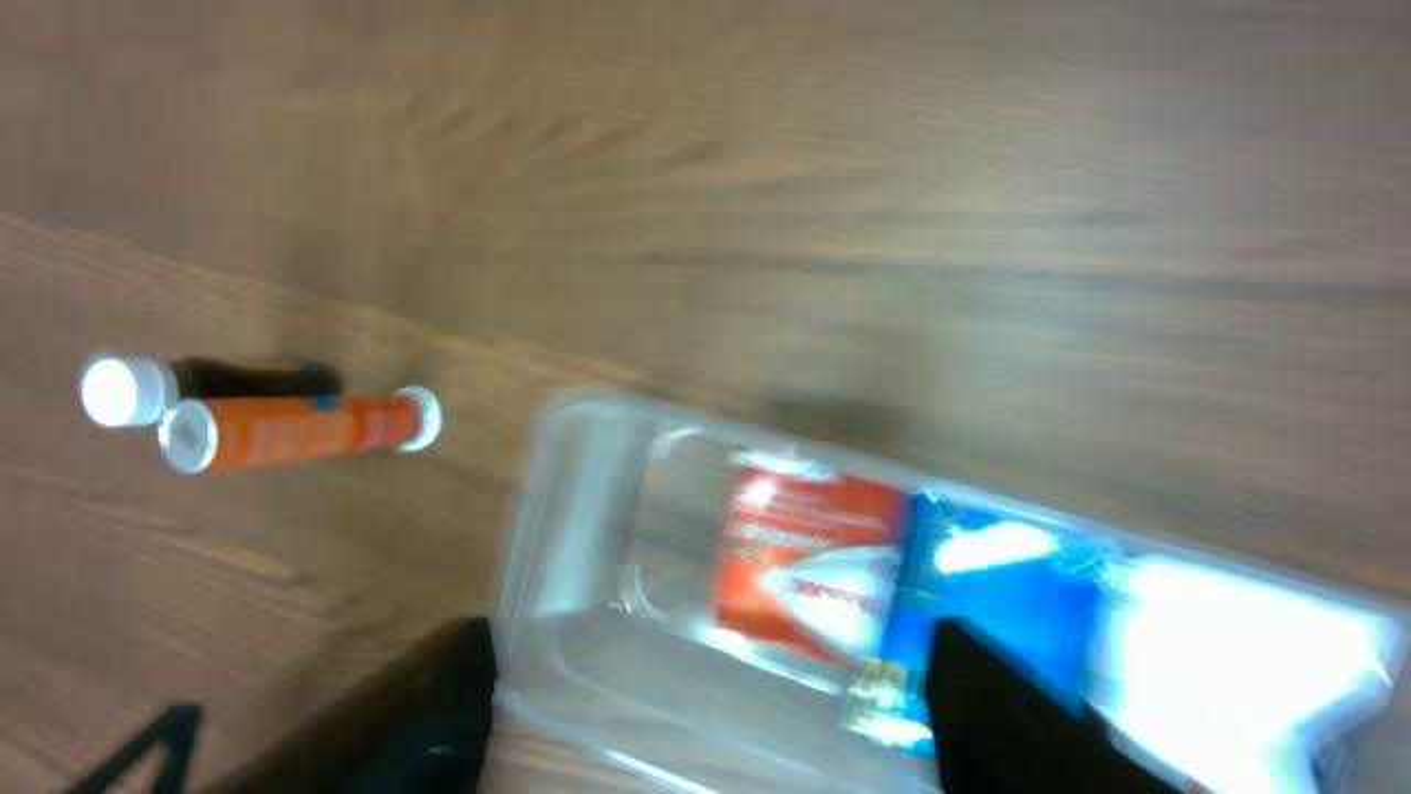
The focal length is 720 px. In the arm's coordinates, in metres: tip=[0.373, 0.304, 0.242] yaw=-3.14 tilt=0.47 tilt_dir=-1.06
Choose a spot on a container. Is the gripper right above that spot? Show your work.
Container: at (702, 706)
Spot straight below the gripper: (824, 464)
Gap right in the picture ≈ -0.049 m
Gap up in the picture ≈ -0.104 m
Picture right, in the arm's axes = (cos(yaw), sin(yaw)) = (cos(-3.14), sin(-3.14)) = (-1.000, -0.002)
Picture up, in the arm's axes = (-sin(yaw), cos(yaw)) = (0.002, -1.000)
Move = gap right × picture right + gap up × picture up = -0.049 × (-1.000, -0.002) + (-0.104) × (0.002, -1.000) = (0.049, 0.104) m
Goal = tip + move = (0.373, 0.304) + (0.049, 0.104) = (0.422, 0.408) m
Distance to move = √(0.049² + 0.104²) = 0.115 m
Lined up (within 0.02 m)? 0.115 ≥ 0.02, so no
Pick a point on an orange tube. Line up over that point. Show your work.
Orange tube: at (252, 431)
Spot straight below the gripper: (824, 464)
Gap right in the picture ≈ -0.219 m
Gap up in the picture ≈ 0.014 m
Picture right, in the arm's axes = (cos(yaw), sin(yaw)) = (cos(-3.14), sin(-3.14)) = (-1.000, -0.002)
Picture up, in the arm's axes = (-sin(yaw), cos(yaw)) = (0.002, -1.000)
Move = gap right × picture right + gap up × picture up = -0.219 × (-1.000, -0.002) + 0.014 × (0.002, -1.000) = (0.219, -0.014) m
Goal = tip + move = (0.373, 0.304) + (0.219, -0.014) = (0.592, 0.290) m
Distance to move = √(0.219² + (-0.014)²) = 0.219 m
Lined up to begin with (within 0.02 m)? 0.219 ≥ 0.02, so no
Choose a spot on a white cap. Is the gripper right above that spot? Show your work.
White cap: at (124, 384)
Spot straight below the gripper: (824, 464)
Gap right in the picture ≈ -0.298 m
Gap up in the picture ≈ 0.032 m
Picture right, in the arm's axes = (cos(yaw), sin(yaw)) = (cos(-3.14), sin(-3.14)) = (-1.000, -0.002)
Picture up, in the arm's axes = (-sin(yaw), cos(yaw)) = (0.002, -1.000)
Move = gap right × picture right + gap up × picture up = -0.298 × (-1.000, -0.002) + 0.032 × (0.002, -1.000) = (0.298, -0.031) m
Goal = tip + move = (0.373, 0.304) + (0.298, -0.031) = (0.671, 0.273) m
Distance to move = √(0.298² + (-0.031)²) = 0.300 m
Lined up (within 0.02 m)? 0.300 ≥ 0.02, so no
